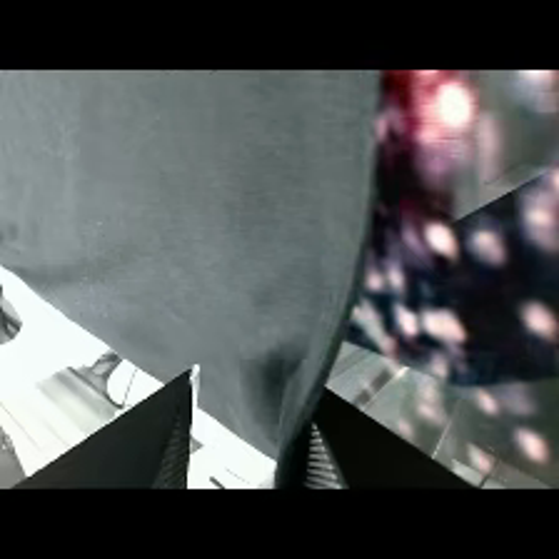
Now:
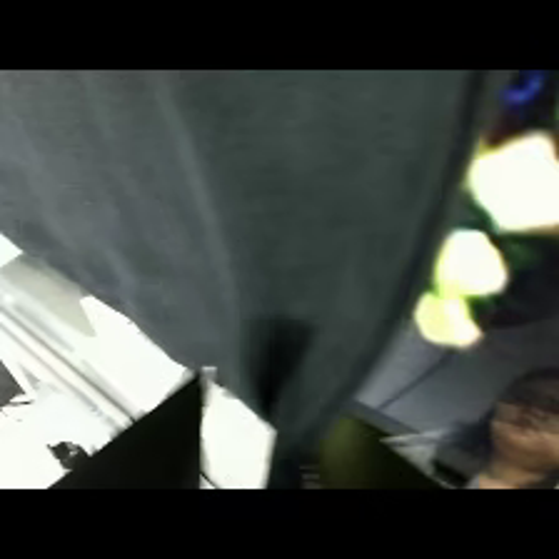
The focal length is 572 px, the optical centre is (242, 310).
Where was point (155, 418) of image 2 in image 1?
on the gripper
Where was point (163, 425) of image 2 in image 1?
on the gripper
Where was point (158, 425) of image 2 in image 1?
on the gripper
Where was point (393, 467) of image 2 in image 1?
on the gripper
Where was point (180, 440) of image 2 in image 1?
on the gripper
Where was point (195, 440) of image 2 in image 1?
on the gripper
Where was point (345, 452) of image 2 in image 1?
on the gripper
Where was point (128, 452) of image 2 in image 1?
on the gripper
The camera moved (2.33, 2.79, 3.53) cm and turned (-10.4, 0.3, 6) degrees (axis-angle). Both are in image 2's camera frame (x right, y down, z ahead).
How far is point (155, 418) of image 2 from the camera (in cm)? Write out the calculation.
Same point in image 1: it moves with the camera, so can't triangulate
Depth by eye ≈ 15.6 cm
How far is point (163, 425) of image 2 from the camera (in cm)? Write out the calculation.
Same point in image 1: it moves with the camera, so can't triangulate
Depth by eye ≈ 15.2 cm
